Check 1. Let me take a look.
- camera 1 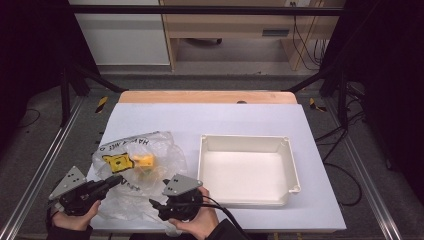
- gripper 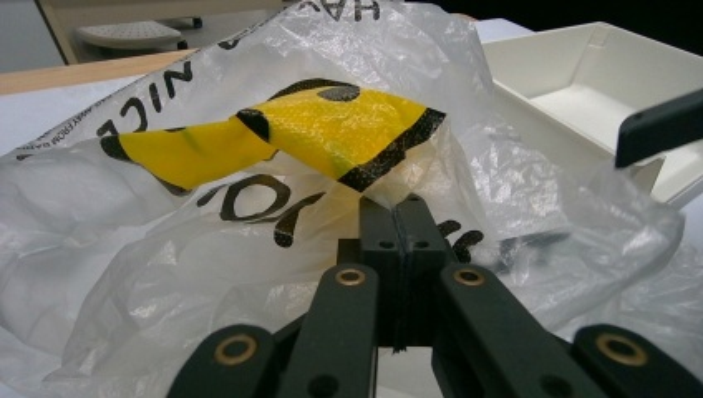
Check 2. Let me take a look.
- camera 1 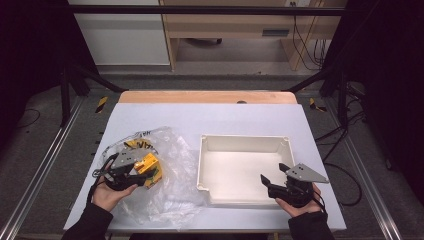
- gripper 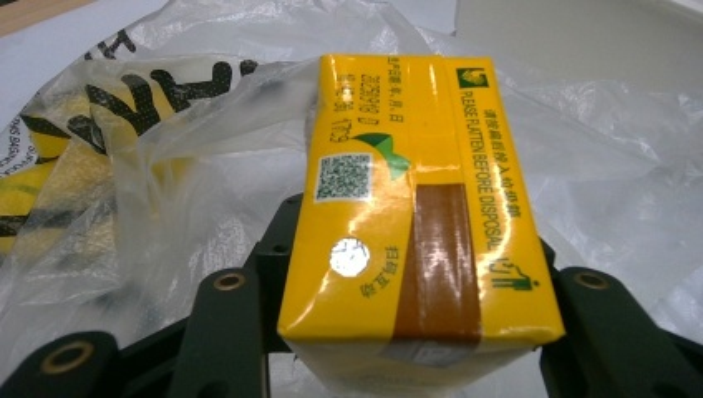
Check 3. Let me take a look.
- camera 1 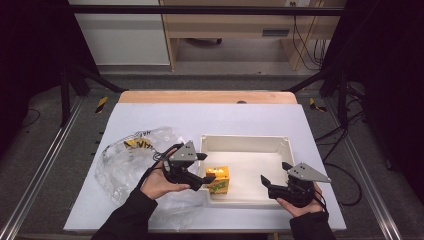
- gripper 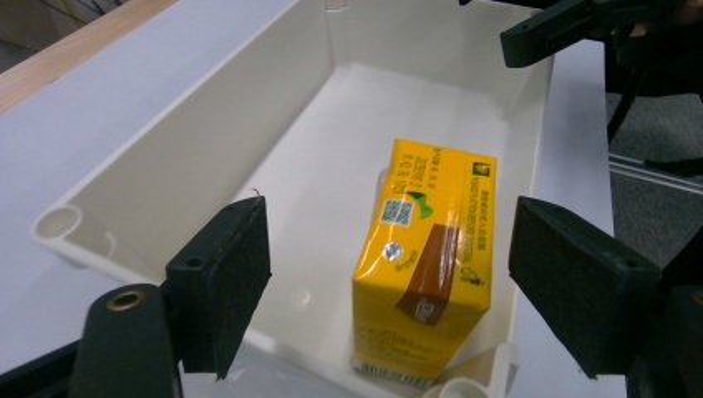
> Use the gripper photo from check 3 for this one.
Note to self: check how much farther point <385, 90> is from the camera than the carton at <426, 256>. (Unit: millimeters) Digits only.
221
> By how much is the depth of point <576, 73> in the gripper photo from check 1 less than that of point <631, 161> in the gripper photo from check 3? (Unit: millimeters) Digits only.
731
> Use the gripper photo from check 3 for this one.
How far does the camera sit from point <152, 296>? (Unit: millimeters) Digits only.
64
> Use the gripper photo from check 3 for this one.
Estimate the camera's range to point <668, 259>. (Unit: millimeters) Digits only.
996
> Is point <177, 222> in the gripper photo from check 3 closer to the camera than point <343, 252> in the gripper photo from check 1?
No
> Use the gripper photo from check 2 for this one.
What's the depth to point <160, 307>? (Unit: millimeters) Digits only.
160
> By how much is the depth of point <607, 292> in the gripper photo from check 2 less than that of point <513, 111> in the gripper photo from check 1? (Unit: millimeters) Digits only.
220
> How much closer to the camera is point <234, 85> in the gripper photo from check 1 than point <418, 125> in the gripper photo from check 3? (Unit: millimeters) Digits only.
154
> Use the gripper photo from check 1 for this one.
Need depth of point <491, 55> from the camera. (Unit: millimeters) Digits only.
374
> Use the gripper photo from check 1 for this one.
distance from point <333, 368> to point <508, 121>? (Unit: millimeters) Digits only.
293
